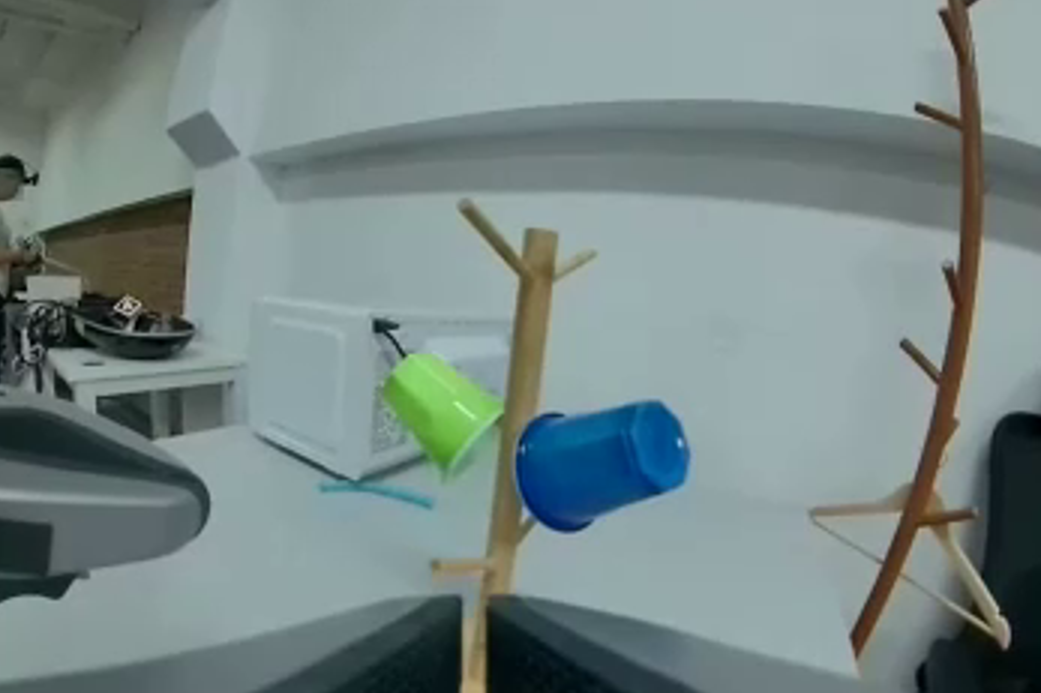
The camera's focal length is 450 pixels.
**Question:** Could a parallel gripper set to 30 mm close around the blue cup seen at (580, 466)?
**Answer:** no

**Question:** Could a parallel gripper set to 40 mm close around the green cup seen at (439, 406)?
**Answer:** no

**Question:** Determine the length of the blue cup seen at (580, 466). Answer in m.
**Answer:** approx. 0.09 m

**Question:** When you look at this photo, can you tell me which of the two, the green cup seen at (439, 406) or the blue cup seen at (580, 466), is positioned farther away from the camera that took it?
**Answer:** the green cup

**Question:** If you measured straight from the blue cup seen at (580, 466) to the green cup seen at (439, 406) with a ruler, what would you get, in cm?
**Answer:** approx. 10 cm

